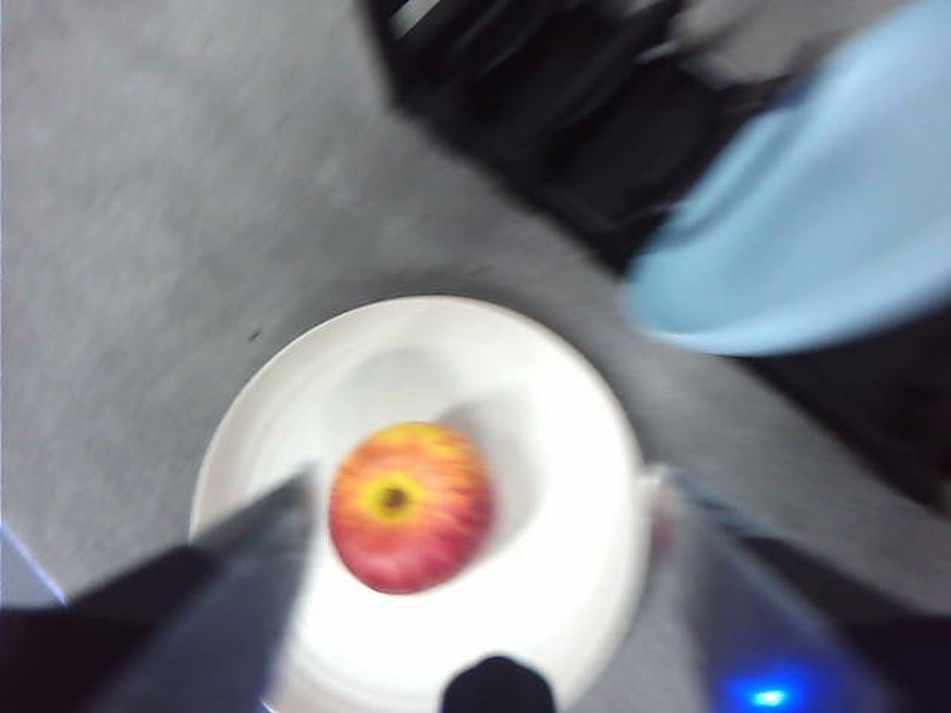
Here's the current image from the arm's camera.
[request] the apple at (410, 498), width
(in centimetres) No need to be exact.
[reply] 6
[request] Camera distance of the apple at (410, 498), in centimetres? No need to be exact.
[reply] 26
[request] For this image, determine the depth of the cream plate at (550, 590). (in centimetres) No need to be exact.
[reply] 31
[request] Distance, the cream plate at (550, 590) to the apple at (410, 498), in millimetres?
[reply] 91
